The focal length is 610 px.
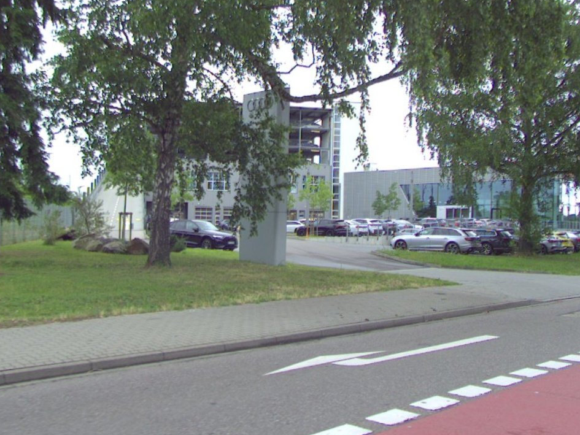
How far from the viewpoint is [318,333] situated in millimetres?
9373

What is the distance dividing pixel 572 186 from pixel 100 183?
21.2m

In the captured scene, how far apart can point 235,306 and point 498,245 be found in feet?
90.2

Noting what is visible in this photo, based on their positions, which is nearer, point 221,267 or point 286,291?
point 286,291

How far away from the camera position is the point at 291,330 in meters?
9.12

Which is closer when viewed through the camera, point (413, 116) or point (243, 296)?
point (243, 296)

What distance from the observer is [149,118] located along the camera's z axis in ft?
52.6

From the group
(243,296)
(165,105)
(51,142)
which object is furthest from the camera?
(51,142)

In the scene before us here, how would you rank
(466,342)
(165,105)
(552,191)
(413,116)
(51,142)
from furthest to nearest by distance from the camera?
(413,116) > (552,191) > (51,142) > (165,105) > (466,342)

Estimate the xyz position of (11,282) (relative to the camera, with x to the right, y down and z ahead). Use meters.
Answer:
(-5.70, 1.29, 11.77)

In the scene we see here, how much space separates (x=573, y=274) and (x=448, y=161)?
8.28 metres

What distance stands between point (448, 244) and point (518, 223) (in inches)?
132

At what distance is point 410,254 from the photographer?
30846 millimetres

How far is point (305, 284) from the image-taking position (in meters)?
14.9

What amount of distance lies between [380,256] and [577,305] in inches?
663

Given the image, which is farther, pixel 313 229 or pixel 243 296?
pixel 313 229

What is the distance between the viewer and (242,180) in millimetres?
21061

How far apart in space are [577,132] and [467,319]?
19.5 metres

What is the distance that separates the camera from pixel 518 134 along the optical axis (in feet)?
95.4

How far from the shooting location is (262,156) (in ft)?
58.4

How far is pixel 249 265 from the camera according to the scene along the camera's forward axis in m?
17.9

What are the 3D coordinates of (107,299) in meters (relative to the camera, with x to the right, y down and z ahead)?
(-3.31, 1.44, 10.68)

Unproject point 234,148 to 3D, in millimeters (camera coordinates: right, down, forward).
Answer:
(-1811, -2135, 19464)
